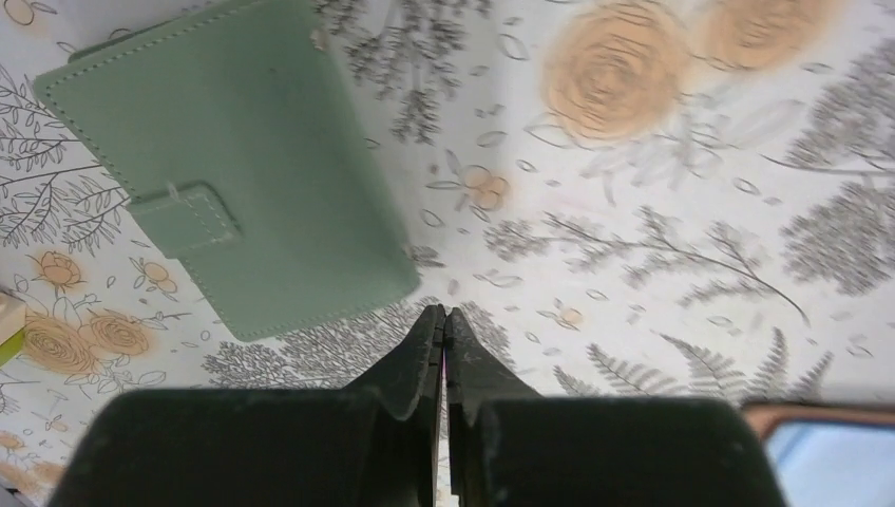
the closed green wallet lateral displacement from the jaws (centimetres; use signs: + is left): +6.6
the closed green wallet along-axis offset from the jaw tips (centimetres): 3.0
